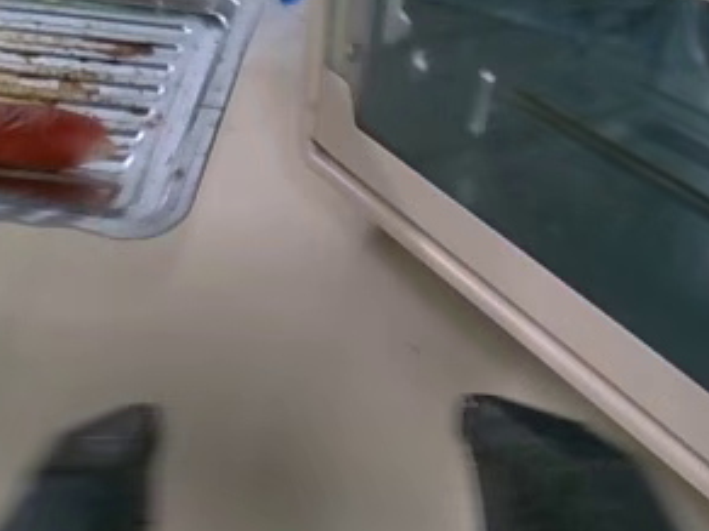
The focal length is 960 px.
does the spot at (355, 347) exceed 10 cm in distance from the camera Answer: Yes
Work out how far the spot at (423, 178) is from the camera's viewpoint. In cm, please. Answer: 33.1
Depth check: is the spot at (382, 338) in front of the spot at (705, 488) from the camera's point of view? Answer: No
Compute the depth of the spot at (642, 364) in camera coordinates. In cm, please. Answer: 27.2
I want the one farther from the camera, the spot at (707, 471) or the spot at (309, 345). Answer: spot at (309, 345)
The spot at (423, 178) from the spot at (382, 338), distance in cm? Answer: 5.6
